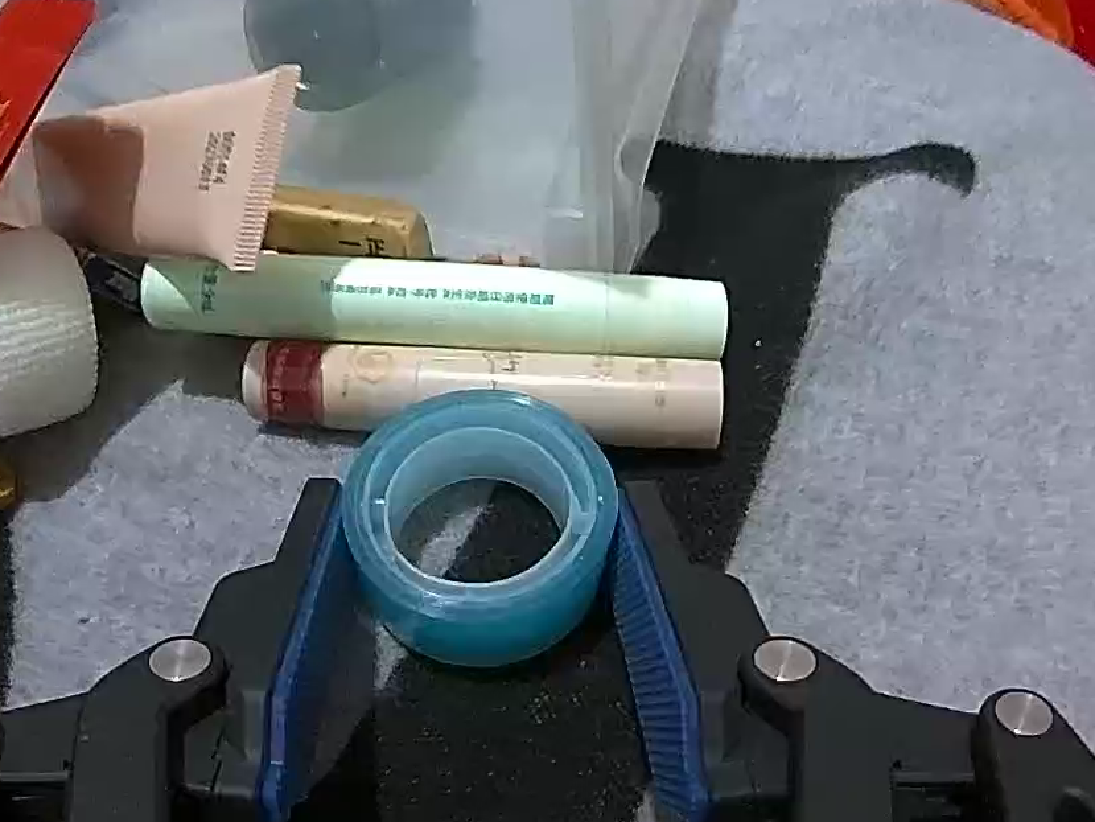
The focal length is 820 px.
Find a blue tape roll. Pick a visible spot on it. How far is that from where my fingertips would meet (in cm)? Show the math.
Where the fingertips would meet: at (478, 530), depth ≈ 12.9 cm
Blue tape roll: at (484, 432), depth ≈ 12.4 cm
Ahead = object depth − fingertip depth = 12.4 − 12.9 = -0.5 cm
Right of the fingertips ≈ 0.1 cm
Down from the fingertips ≈ -1.7 cm
Straight-line distance = √(ahead² + right² + down²) = √((-0.5)² + 0.1² + (-1.7)²) = 1.8 cm
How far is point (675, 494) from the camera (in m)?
0.132
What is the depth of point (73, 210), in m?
0.159
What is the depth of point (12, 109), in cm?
12.4
